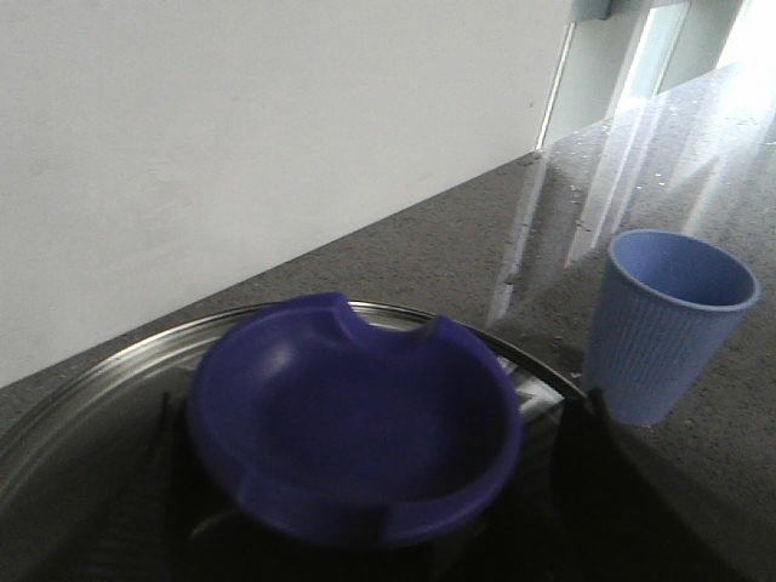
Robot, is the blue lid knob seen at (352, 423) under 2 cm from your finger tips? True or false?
true
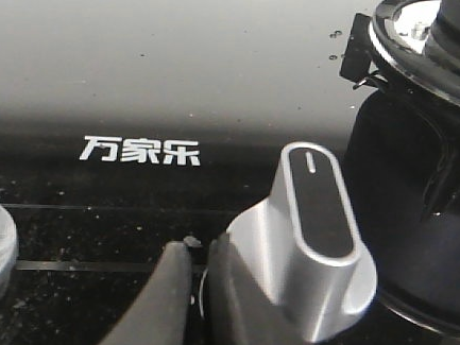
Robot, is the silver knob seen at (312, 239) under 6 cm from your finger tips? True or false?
true
